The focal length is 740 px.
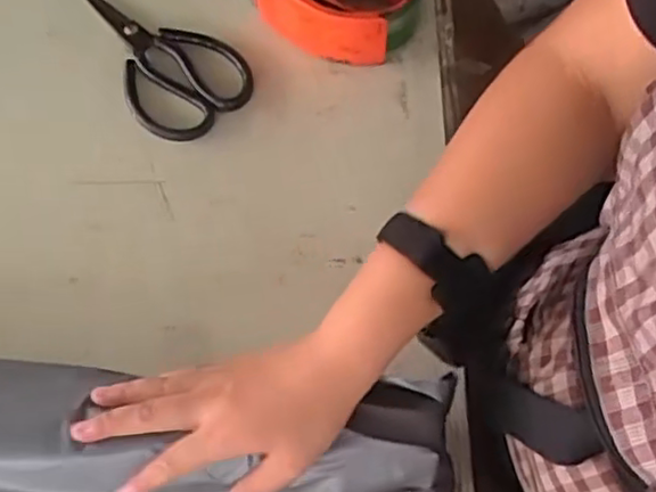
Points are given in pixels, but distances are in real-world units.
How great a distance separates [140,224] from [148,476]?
22.1cm

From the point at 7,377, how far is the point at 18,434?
51 mm

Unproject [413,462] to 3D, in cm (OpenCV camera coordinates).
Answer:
(5.2, 13.3, 45.2)

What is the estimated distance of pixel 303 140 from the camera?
2.040ft

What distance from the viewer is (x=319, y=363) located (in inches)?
16.95

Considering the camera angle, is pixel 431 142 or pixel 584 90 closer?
pixel 584 90

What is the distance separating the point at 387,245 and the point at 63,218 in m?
0.285

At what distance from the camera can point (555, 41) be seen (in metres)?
0.413

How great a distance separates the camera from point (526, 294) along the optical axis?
1.832 ft

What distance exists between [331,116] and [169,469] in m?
0.330

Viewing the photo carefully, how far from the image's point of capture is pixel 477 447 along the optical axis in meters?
0.495

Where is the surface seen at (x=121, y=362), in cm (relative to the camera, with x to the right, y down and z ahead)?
(-15.3, 8.6, 53.8)

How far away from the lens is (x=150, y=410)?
0.442 m

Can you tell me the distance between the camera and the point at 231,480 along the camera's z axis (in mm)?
453

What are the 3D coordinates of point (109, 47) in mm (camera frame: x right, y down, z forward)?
(-201, -181, 677)

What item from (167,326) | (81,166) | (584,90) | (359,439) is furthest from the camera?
(81,166)

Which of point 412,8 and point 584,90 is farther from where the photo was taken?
point 412,8

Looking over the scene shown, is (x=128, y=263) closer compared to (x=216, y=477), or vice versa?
(x=216, y=477)

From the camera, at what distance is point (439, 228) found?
1.402 feet

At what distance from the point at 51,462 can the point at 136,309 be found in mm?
138

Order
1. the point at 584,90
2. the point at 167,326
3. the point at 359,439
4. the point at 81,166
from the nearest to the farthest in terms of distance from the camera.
1. the point at 584,90
2. the point at 359,439
3. the point at 167,326
4. the point at 81,166

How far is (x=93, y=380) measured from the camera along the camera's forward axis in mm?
485

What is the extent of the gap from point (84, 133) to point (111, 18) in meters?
0.126
